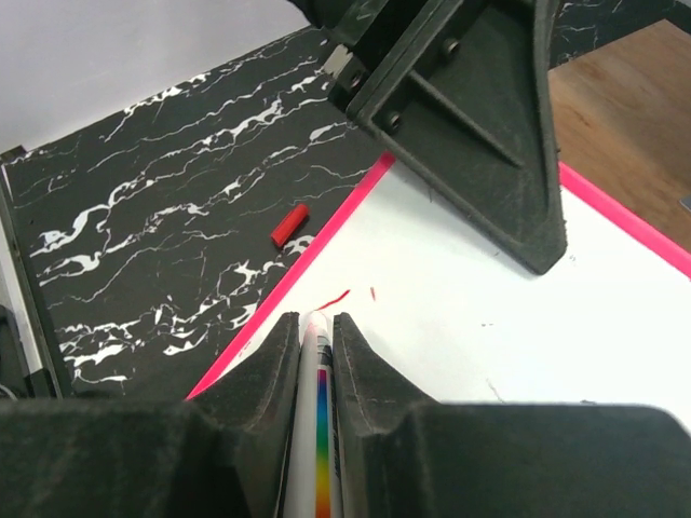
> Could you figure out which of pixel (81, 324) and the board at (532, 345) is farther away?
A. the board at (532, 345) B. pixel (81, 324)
B. pixel (81, 324)
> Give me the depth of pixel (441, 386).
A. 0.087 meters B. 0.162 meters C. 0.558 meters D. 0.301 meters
B. 0.162 meters
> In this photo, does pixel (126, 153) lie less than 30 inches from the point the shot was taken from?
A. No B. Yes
B. Yes
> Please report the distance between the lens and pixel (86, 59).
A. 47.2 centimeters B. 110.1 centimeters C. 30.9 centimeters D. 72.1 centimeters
A. 47.2 centimeters
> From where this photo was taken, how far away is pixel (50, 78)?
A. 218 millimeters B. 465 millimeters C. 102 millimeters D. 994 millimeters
B. 465 millimeters
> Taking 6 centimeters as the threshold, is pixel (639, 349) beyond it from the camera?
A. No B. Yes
B. Yes
